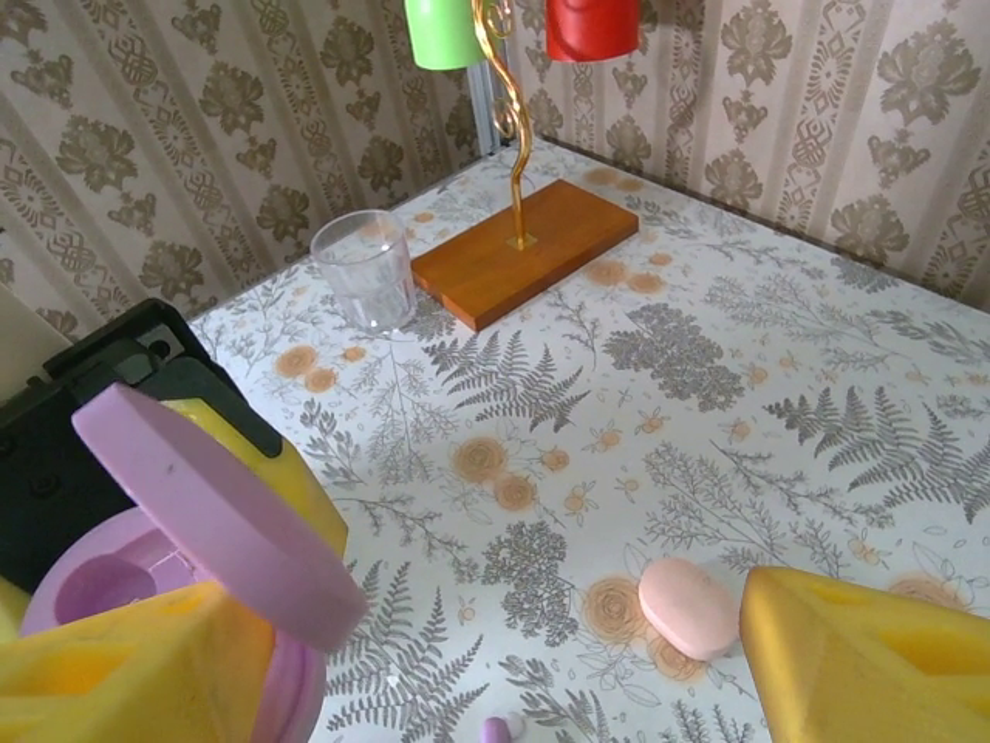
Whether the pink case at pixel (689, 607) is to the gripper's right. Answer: Yep
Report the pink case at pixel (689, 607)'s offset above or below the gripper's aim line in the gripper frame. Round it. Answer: Down by 0.19m
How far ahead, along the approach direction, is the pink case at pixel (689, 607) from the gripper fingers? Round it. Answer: 0.18m
